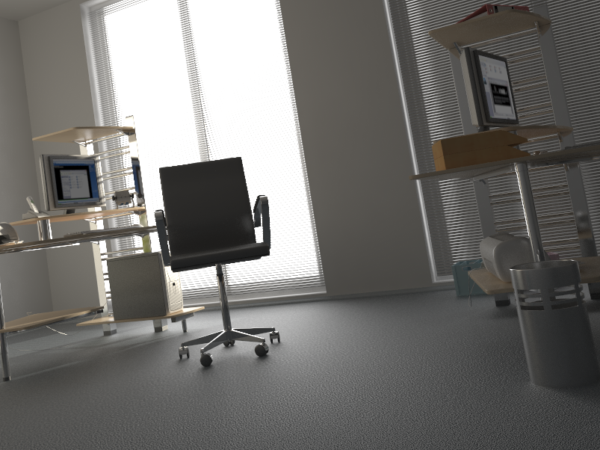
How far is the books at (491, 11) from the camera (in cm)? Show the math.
Edge pixels: (457, 21), (529, 10)
Actual span ≈ 38.1 cm
Span in the image = √((529 - 457)² + (21 - 10)²) = 73 px
Focal length ≈ 660 px
Distance from the camera = focal length × actual span / span in the image = 660 × 38.1 / 73 = 344.5 cm
